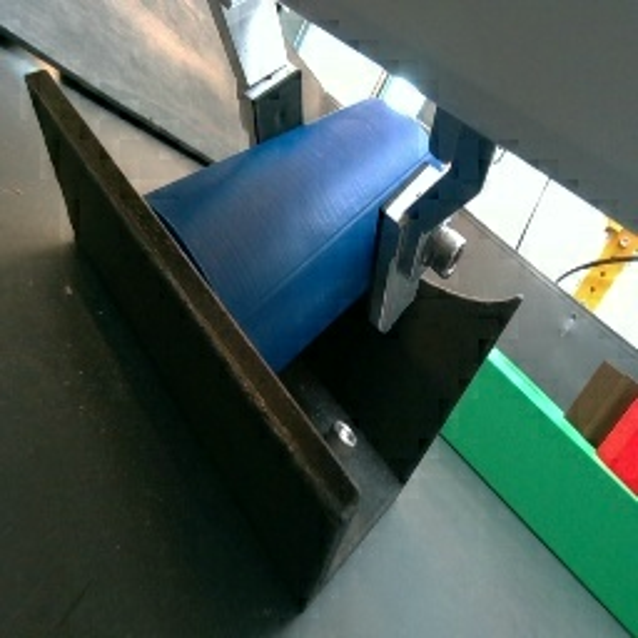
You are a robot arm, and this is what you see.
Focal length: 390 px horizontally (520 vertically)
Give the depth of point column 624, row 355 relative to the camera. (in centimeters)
Around 47.5 cm.
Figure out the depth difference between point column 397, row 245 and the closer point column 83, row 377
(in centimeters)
Around 2.1 cm.
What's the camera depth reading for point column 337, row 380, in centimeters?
Around 16.4 cm.
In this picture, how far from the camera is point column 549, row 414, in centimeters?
Around 24.5 cm.
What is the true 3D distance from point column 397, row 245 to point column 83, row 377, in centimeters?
Around 8.9 cm.
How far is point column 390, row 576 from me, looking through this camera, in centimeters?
Around 11.9 cm.
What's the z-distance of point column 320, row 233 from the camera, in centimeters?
Around 11.0 cm.
